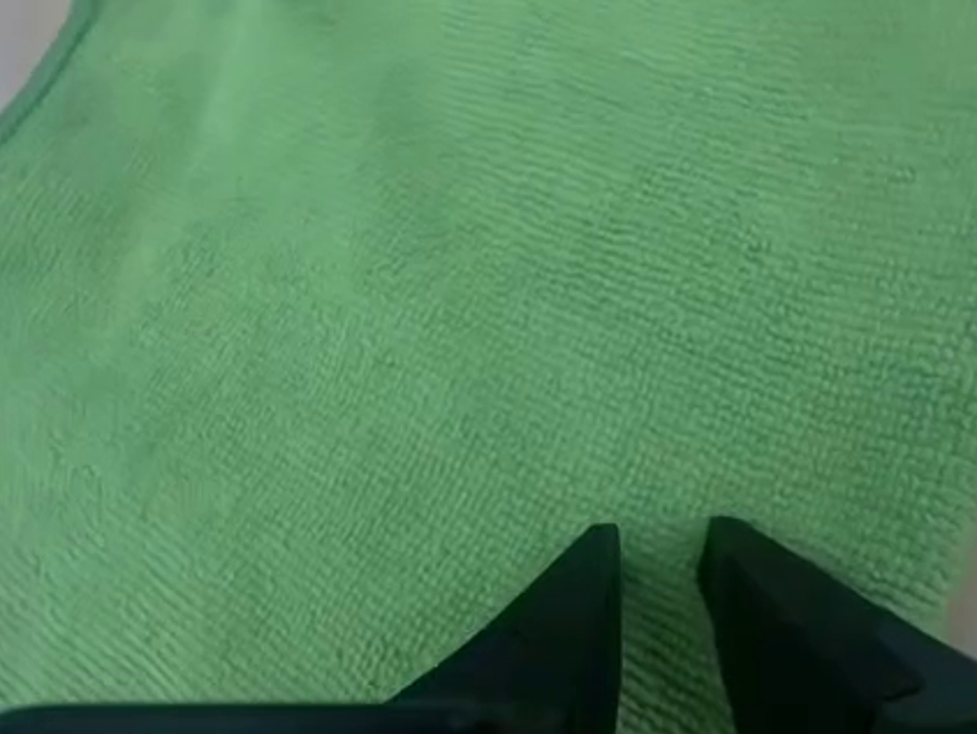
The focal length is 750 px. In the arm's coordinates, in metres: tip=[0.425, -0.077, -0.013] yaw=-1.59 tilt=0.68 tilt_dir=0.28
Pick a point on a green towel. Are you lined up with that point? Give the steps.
Green towel: at (654, 441)
Where the gripper would land if lowered vertically: (661, 556)
Error right in the image ≈ 0.000 m
Error up in the image ≈ 0.017 m
Image right, in the arm's axes = (cos(yaw), sin(yaw)) = (cos(-1.59), sin(-1.59)) = (-0.019, -1.000)
Image up, in the arm's axes = (-sin(yaw), cos(yaw)) = (1.000, -0.019)
Move = error right × image right + error up × image up = 0.000 × (-0.019, -1.000) + 0.017 × (1.000, -0.019) = (0.017, 0.000) m
New position = tip + move = (0.425, -0.077) + (0.017, 0.000) = (0.442, -0.077) m
Length of the move = √(0.017² + 0.000²) = 0.017 m
Lined up (within 0.02 m)? 0.017 < 0.02, so yes
